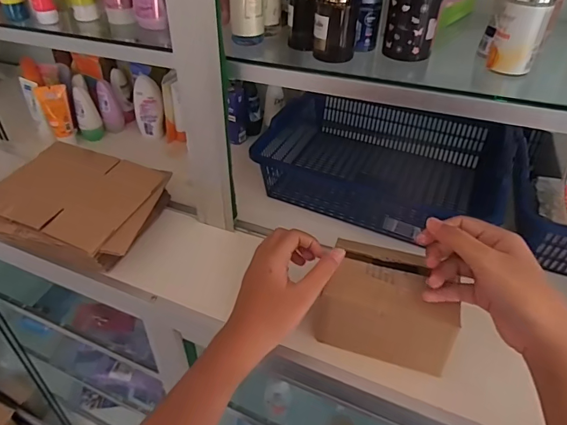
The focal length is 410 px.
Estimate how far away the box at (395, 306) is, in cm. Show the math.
Edge pixels: (323, 289), (459, 329)
Real size: about 14.6 cm
Size in pixels = sqrt((459 - 323)^2 + (329 - 289)^2) = 142 px
Depth = focal length * real size / size in pixels = 410 * 14.6 / 142 = 42.2 cm
